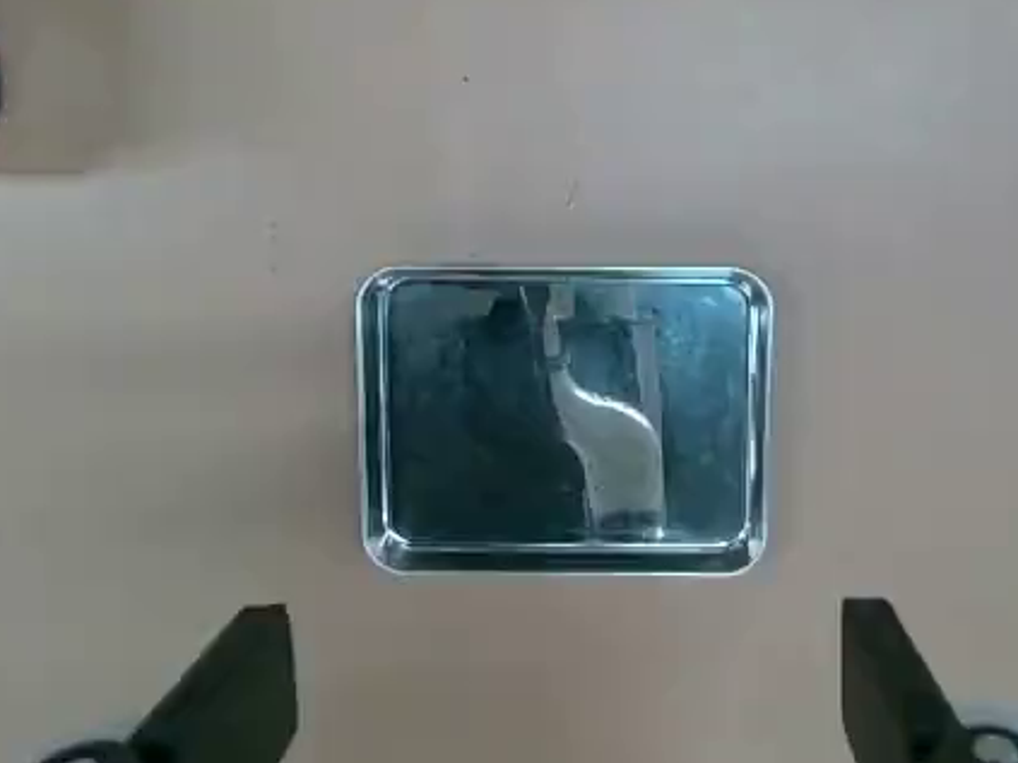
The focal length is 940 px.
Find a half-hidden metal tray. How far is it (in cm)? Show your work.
Pixel: (566, 420)
Endpoints: (362, 421), (766, 421)
Span in pixels = 766 − 362 = 404 px
Real span ≈ 26.6 cm
Depth = focal length × real span / span in pixels = 940 × 26.6 / 404 = 61.9 cm
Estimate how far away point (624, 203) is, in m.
0.605
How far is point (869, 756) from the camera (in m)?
0.119
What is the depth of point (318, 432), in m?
0.620
